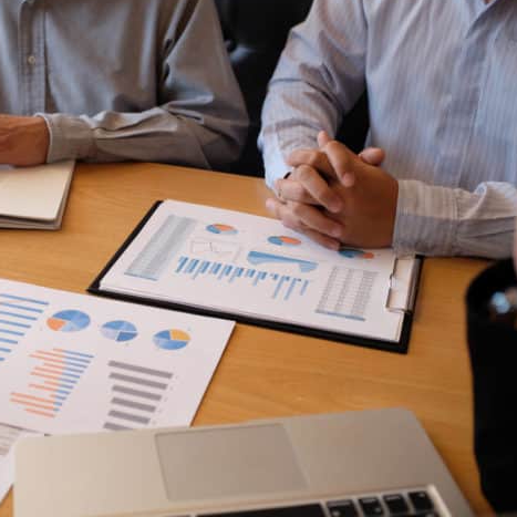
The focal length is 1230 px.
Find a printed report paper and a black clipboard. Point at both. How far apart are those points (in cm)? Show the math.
Printed report paper: pixel (43, 354), depth ≈ 104.3 cm
Black clipboard: pixel (255, 320), depth ≈ 109.3 cm
Difference in the image plane ≈ 18.5 cm
Depth difference = 109.3 − 104.3 = 5.0 cm
Straight-line distance = √(difference in the image plane² + depth difference²) = √(18.5² + 5.0²) = 19.2 cm
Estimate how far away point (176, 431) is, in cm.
96.1
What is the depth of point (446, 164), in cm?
136.0
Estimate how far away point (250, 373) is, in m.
1.032
